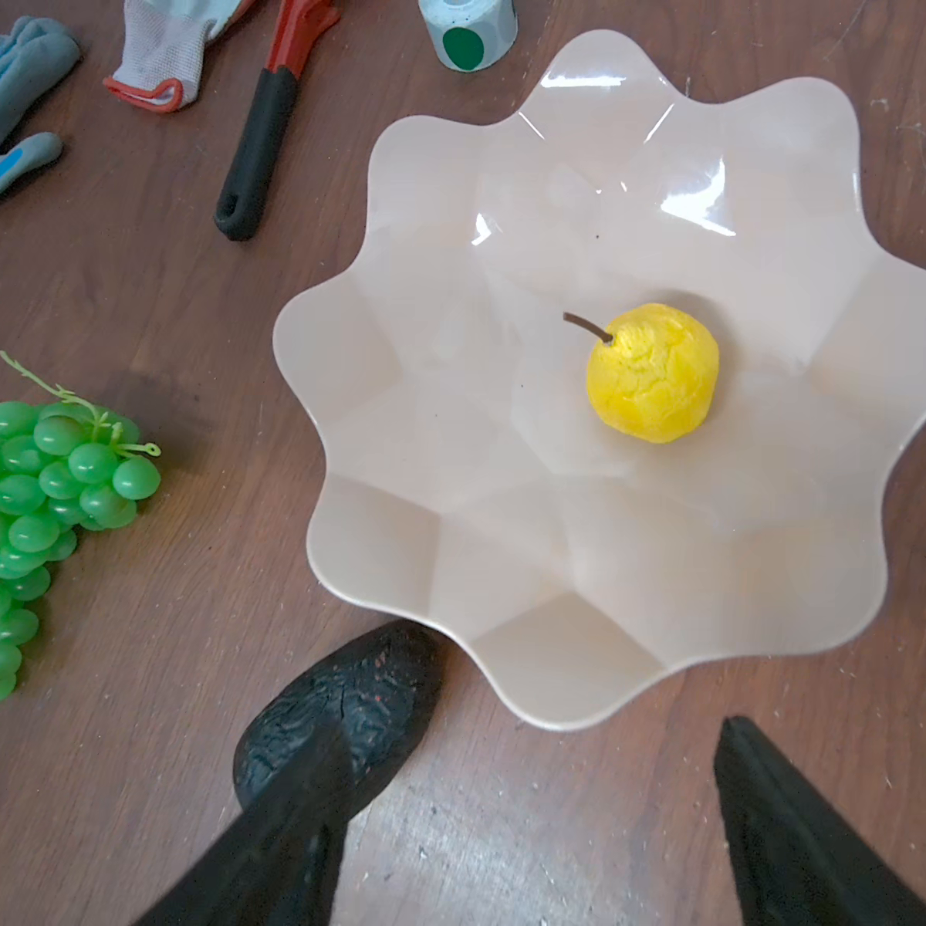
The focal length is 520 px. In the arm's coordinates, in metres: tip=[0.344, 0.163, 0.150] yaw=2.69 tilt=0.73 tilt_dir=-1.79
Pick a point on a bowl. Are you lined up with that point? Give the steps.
Bowl: pixel (623, 600)
Going straight down, the gripper lands at: (580, 676)
Error right in the picture: about 0.015 m
Error up in the picture: about 0.023 m
Picture right, in the arm's axes = (cos(yaw), sin(yaw)) = (cos(2.69), sin(2.69)) = (-0.900, 0.436)
Picture up, in the arm's axes = (-sin(yaw), cos(yaw)) = (-0.436, -0.900)
Move = error right * picture right + error up * picture up = 0.015 * (-0.900, 0.436) + 0.023 * (-0.436, -0.900) = (-0.024, -0.014) m
Target = tip + move = (0.344, 0.163) + (-0.024, -0.014) = (0.320, 0.149) m
Length of the move = sqrt((-0.024)^2 + (-0.014)^2) = 0.028 m
Lined up (within 0.02 m)? 0.028 >= 0.02, so no
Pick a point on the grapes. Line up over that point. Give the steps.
Grapes: pixel (15, 504)
Going straight down, the gripper lands at: (580, 676)
Error right in the picture: about -0.269 m
Error up in the picture: about 0.064 m
Picture right, in the arm's axes = (cos(yaw), sin(yaw)) = (cos(2.69), sin(2.69)) = (-0.900, 0.436)
Picture up, in the arm's axes = (-sin(yaw), cos(yaw)) = (-0.436, -0.900)
Move = error right * picture right + error up * picture up = -0.269 * (-0.900, 0.436) + 0.064 * (-0.436, -0.900) = (0.214, -0.175) m
Target = tip + move = (0.344, 0.163) + (0.214, -0.175) = (0.558, -0.012) m
Length of the move = sqrt(0.214^2 + (-0.175)^2) = 0.276 m
Lined up before moving (within 0.02 m)? 0.276 >= 0.02, so no
